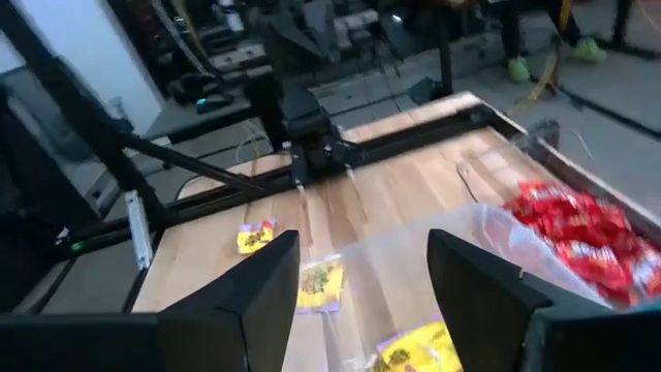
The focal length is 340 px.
forward gap from the jaw tips along the tool axis to the yellow packet at (x=322, y=277) - 31.5 centimetres.
the yellow packet at (x=322, y=277) lateral offset from jaws - Left: 3.2 centimetres.
